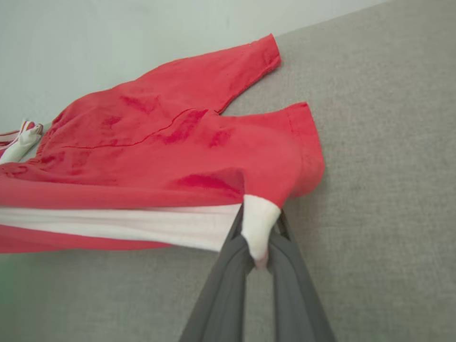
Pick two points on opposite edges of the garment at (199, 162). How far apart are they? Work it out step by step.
True size ≈ 20.3 cm
Opposite edges: (35, 207), (316, 132)
Size in pixels = sqrt((316 - 35)^2 + (207 - 132)^2) = 291 px
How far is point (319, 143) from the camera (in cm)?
17.2
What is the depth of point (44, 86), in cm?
62.2
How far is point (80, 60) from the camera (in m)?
0.557
